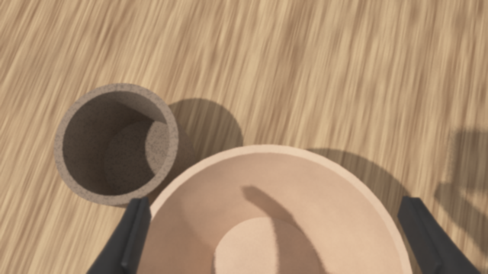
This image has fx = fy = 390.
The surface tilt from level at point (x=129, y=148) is 0 degrees.
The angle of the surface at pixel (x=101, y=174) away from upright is 1 degree.
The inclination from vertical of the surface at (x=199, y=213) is 27 degrees.
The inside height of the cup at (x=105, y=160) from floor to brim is 52 millimetres.
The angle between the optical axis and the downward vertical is 14 degrees.
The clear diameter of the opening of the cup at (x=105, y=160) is 54 millimetres.
